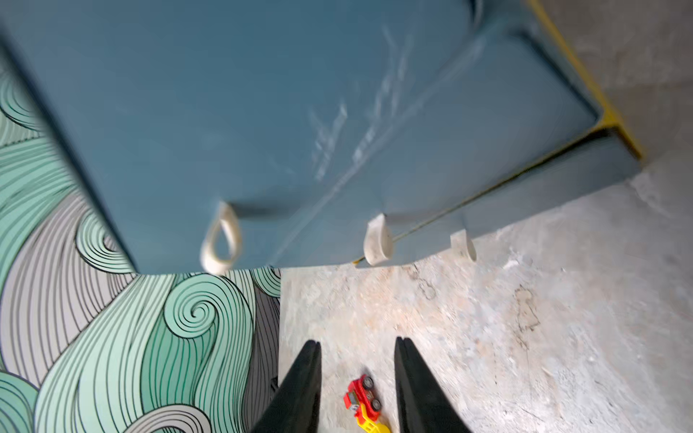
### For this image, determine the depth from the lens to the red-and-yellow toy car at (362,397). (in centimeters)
28.4 centimeters.

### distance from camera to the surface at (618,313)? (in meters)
0.130 meters.

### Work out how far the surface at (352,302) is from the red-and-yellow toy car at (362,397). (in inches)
4.0 inches.

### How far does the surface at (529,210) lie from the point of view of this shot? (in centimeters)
15.5 centimeters.

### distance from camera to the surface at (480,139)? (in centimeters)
6.9 centimeters.

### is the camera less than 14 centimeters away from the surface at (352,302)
No.

